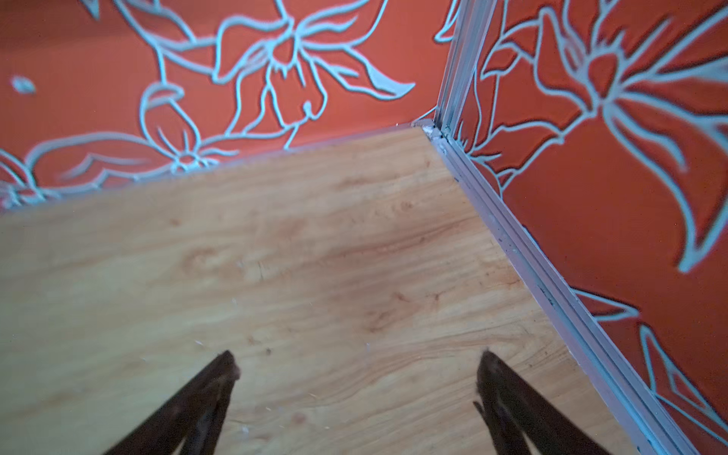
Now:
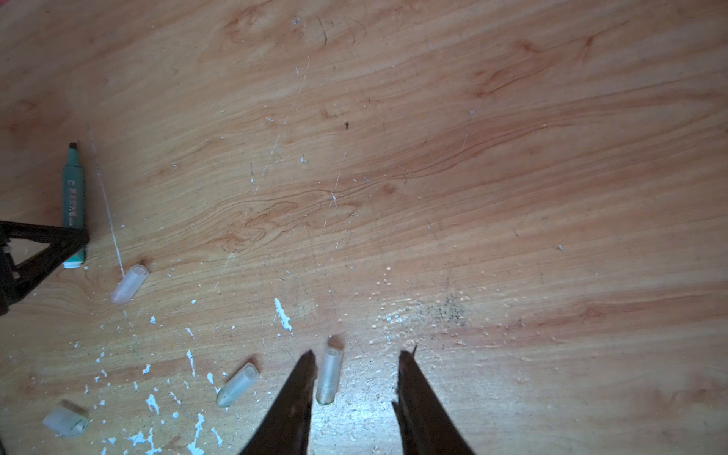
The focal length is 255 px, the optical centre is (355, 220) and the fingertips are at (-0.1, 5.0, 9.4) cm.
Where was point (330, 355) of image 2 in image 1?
out of view
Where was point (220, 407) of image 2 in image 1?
out of view
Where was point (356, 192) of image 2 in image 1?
[268, 423]
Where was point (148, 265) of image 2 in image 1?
out of view
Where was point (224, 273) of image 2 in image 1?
out of view
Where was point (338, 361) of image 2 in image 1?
out of view
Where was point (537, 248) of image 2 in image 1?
out of view
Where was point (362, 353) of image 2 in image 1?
out of view
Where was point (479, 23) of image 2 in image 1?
[370, 278]
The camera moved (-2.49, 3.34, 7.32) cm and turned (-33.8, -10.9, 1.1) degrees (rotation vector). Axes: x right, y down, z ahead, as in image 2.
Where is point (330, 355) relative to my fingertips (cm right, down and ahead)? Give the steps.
In image 1: out of view, so can't triangulate
Depth by eye ~ 19.7 cm
Right of the camera ~ -1.9 cm
Down from the camera ~ 9.8 cm
From the fingertips = (right, down, depth) - fingertips = (-1.9, 9.8, 19.7) - (-0.1, 5.0, 9.4) = (-1.8, 4.8, 10.3) cm
Between the fingers? no
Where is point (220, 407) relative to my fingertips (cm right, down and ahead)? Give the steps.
In image 1: out of view, so can't triangulate
Depth by eye ~ 22.1 cm
Right of the camera ~ -11.7 cm
Down from the camera ~ 15.2 cm
From the fingertips = (right, down, depth) - fingertips = (-11.7, 15.2, 22.1) - (-0.1, 5.0, 9.4) = (-11.6, 10.2, 12.7) cm
Between the fingers? no
